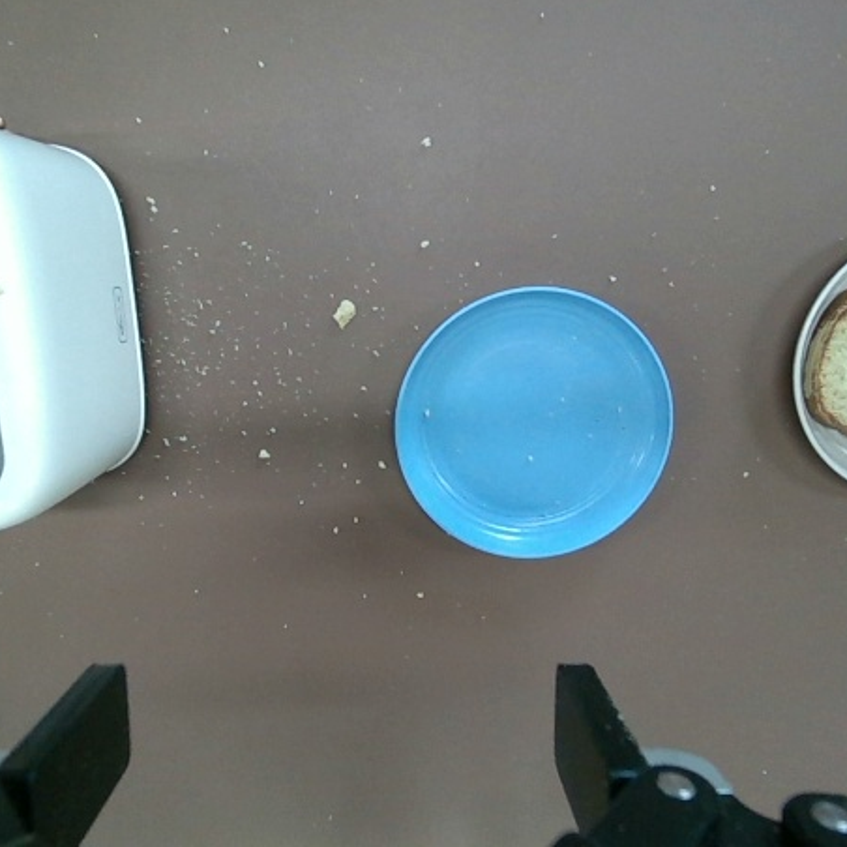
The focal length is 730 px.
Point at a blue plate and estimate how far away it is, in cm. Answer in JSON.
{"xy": [536, 398], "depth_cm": 52.9}
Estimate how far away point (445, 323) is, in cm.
49.8
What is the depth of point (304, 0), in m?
0.484
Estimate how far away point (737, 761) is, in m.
0.593
